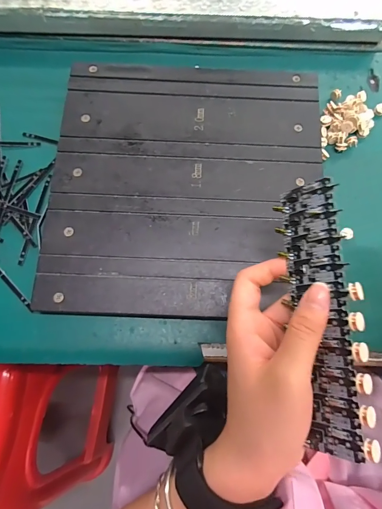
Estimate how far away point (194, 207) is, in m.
0.260
